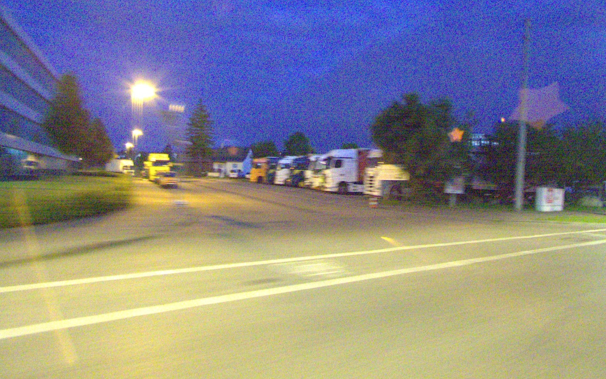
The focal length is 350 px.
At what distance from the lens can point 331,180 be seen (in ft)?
100

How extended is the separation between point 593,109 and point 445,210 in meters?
17.3

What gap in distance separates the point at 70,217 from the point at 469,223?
14143 millimetres

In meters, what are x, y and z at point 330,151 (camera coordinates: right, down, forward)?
(2.45, -3.26, 31.35)

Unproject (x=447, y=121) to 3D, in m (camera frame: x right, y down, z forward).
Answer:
(8.34, -3.78, 19.92)

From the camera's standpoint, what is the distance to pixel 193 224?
36.8ft

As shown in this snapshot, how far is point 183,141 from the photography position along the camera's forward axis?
16018mm

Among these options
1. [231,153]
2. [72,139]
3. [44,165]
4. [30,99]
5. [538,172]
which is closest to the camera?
[538,172]

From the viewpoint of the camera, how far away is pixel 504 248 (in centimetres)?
858

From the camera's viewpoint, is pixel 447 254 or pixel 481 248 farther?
pixel 481 248

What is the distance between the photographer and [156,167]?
5069cm

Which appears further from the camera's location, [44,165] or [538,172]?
[44,165]

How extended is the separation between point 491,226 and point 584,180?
19.0m

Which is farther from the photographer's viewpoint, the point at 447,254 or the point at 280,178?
the point at 280,178

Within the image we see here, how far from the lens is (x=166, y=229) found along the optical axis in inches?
396

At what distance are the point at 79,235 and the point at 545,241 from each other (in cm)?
1219

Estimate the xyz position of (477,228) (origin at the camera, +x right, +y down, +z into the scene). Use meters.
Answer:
(6.38, 1.37, 12.61)

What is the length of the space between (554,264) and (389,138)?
621 inches

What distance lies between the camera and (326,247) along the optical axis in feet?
27.4

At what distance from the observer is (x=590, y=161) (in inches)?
886

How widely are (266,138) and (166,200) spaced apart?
1691 inches

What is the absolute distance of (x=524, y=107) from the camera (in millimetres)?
20247

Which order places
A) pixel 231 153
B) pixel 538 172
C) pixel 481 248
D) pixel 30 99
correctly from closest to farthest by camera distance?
1. pixel 481 248
2. pixel 538 172
3. pixel 30 99
4. pixel 231 153
